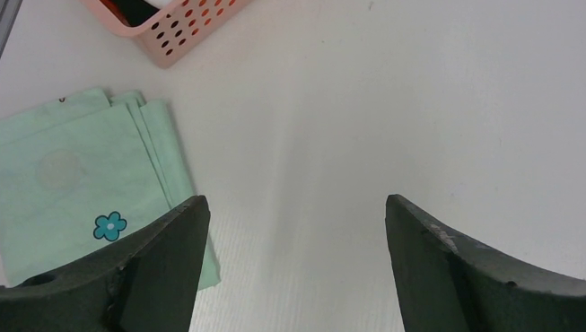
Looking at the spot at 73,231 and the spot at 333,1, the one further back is the spot at 333,1.
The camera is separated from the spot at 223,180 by 34.9 centimeters.
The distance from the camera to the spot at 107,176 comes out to 33.1 centimeters.
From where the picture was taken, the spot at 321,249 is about 34.0 centimeters away.
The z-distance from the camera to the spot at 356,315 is 33.1 centimeters.
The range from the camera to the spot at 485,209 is 35.1 centimeters.
